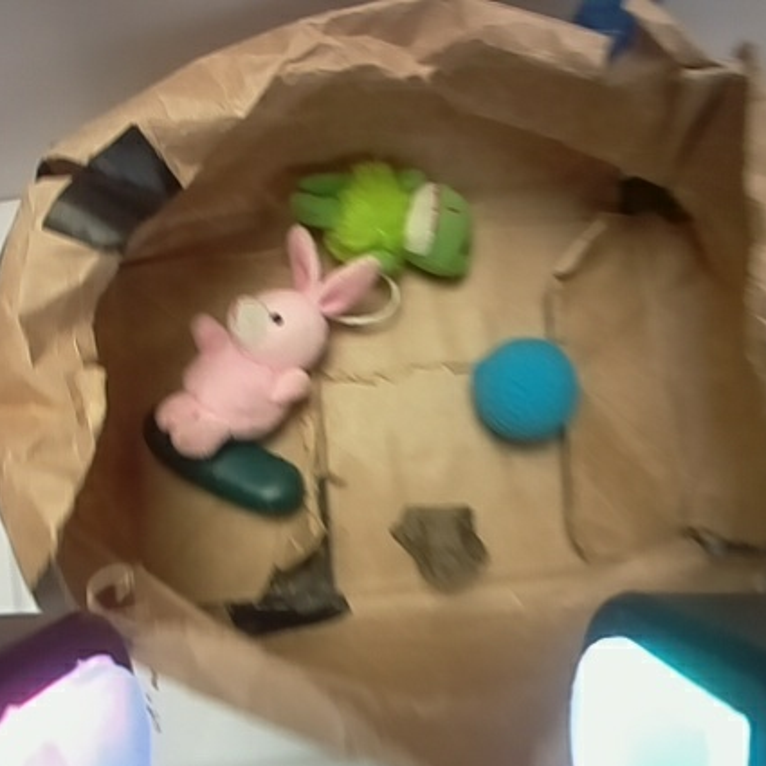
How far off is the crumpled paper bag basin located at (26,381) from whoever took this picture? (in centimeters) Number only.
16.4

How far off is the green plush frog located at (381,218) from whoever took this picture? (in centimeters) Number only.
23.9

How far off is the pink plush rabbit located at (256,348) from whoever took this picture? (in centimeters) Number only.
22.6

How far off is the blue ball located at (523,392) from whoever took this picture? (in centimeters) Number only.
22.1

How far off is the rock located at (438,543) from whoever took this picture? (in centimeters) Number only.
23.0

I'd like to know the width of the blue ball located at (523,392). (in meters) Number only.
0.040

